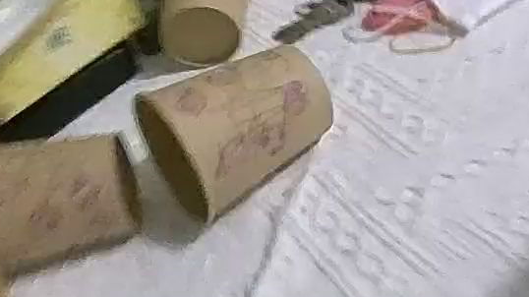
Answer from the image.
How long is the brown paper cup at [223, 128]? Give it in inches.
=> approximately 3.9 in
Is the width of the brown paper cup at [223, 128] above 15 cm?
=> nope
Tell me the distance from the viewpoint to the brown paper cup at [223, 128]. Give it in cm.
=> approximately 29.5 cm
